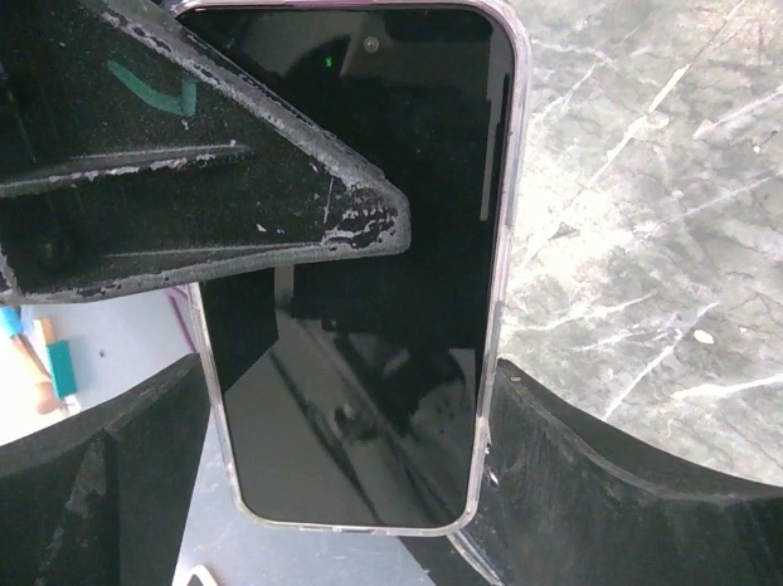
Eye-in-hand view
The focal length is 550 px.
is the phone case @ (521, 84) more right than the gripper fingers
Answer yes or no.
Yes

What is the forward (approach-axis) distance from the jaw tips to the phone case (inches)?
0.6 inches

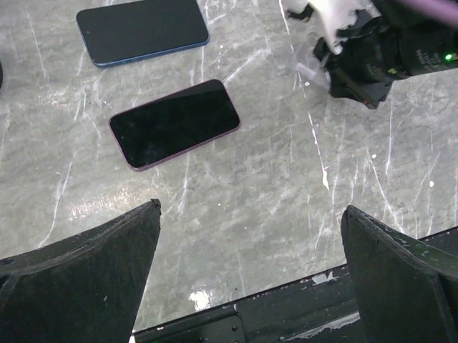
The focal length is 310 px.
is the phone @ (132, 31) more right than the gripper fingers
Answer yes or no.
No

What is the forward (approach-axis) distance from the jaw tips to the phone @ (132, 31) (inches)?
11.4 inches

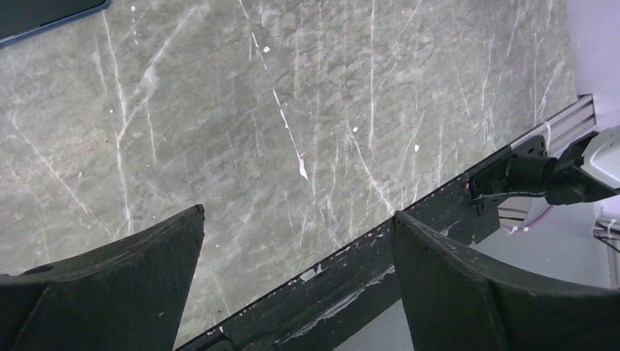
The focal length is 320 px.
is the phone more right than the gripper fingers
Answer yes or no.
No

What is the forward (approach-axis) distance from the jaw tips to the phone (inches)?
6.8 inches

